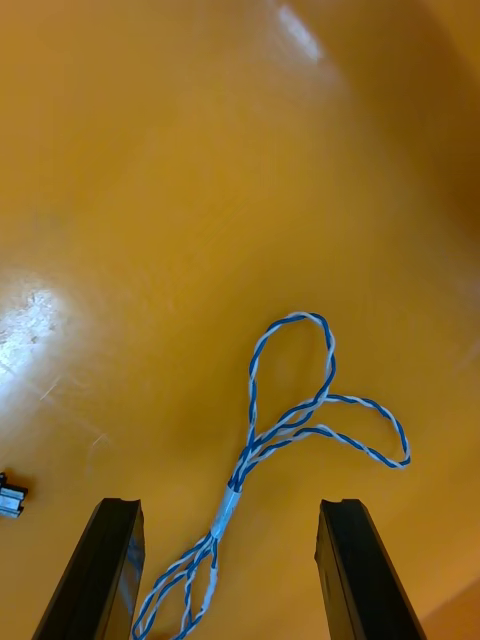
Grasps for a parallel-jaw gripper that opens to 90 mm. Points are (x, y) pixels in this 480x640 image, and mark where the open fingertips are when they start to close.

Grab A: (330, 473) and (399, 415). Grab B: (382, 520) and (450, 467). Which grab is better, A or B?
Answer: A

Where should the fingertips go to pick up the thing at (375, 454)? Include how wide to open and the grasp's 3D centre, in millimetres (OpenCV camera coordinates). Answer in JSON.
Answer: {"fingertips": [[334, 468], [389, 414]], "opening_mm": 25, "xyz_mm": [42, 40, 128]}

